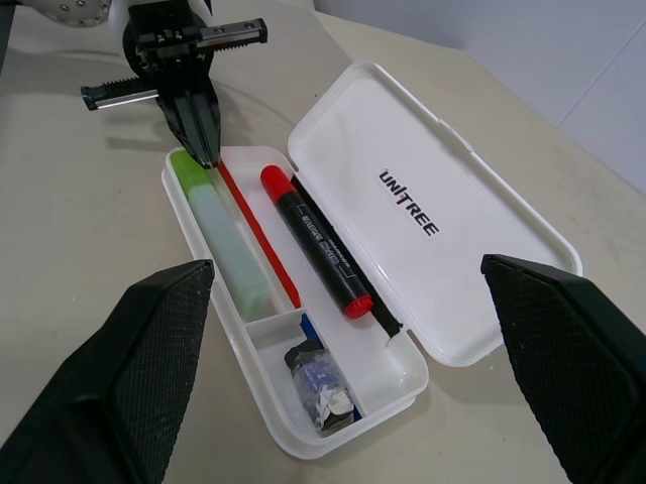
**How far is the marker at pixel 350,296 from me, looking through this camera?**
21.7 cm.

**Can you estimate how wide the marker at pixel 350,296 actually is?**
1.7 cm.

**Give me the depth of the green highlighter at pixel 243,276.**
20.8 cm.

